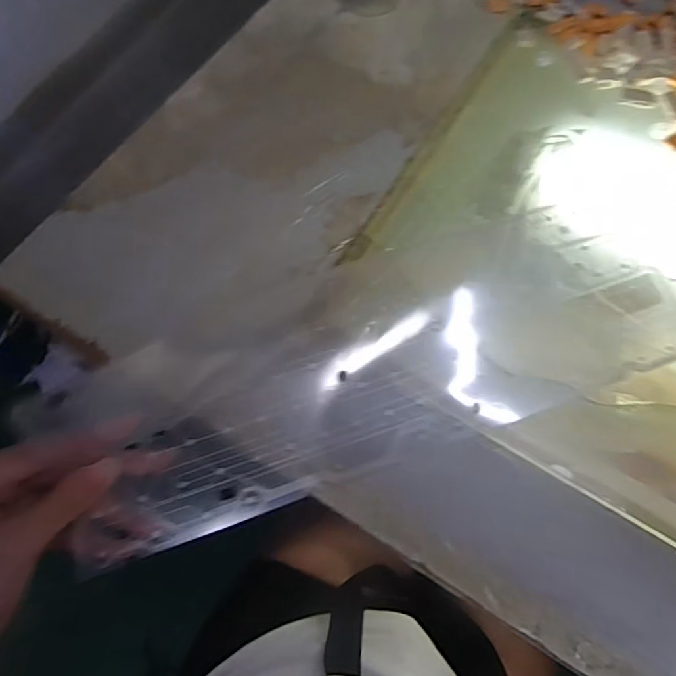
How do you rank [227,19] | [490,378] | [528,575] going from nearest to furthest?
[528,575] → [490,378] → [227,19]

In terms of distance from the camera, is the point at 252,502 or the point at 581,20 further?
the point at 581,20

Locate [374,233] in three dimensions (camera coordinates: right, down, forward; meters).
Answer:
(0.024, -0.067, 0.328)

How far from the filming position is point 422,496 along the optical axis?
274 millimetres

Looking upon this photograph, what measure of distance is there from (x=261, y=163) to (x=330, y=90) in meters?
0.074

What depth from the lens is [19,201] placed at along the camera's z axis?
322 mm

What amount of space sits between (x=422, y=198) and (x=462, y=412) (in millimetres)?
142

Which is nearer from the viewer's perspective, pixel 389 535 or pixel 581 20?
pixel 389 535

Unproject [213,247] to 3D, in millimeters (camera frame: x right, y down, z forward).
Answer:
(-79, -58, 335)

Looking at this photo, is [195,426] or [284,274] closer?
[195,426]

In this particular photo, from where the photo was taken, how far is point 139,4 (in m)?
0.317

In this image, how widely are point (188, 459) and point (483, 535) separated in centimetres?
15.7

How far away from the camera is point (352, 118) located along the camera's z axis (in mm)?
353

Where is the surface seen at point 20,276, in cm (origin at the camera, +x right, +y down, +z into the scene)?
(-19.7, -3.8, 33.8)

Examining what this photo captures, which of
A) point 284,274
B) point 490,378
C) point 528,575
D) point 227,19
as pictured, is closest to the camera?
point 528,575

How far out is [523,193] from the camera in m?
0.329

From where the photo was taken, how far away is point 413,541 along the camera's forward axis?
0.880 ft

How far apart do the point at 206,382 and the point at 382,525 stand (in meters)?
0.120

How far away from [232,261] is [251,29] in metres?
0.189

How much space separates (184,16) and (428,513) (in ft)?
1.146

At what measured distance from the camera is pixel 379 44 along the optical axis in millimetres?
374

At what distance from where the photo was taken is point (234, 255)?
0.331 m

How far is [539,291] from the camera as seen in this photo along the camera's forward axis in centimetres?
30.2
